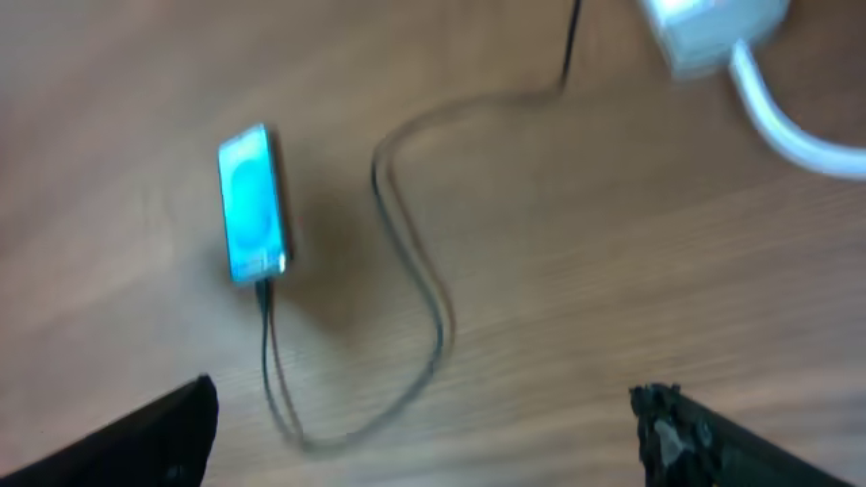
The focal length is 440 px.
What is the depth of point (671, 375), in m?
0.27
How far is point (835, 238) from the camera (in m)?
0.25
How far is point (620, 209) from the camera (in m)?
0.30
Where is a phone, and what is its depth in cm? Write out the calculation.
Pixel: (251, 169)
Endpoints: (246, 131), (262, 278)
Size in pixels = sqrt((262 - 246)^2 + (278 - 131)^2) = 148 px
Actual size ≈ 14.9 cm
Depth = focal length * actual size / size in pixels = 440 * 14.9 / 148 = 44.3 cm
